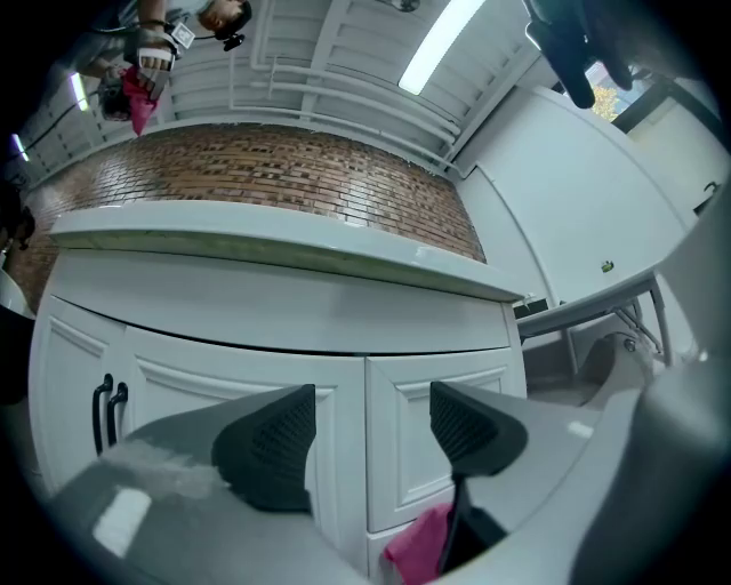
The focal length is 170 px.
- Please tell me whether pixel [382, 399] or the brick wall seen at [275, 173] is farther from the camera. Tell me briefly.
- the brick wall seen at [275, 173]
- What depth would a depth sensor at the camera report for pixel [383, 360]? Answer in millimeters. Tell me briefly.
- Around 182mm.
- Camera-wise, pixel [472, 254] or pixel [238, 279], which is closer? Tell me briefly.
- The nearer one is pixel [238, 279].
- So how far away from us is pixel [488, 241] in this picture? Answer in millimeters. Tell me briefly.
- Close to 1228mm.
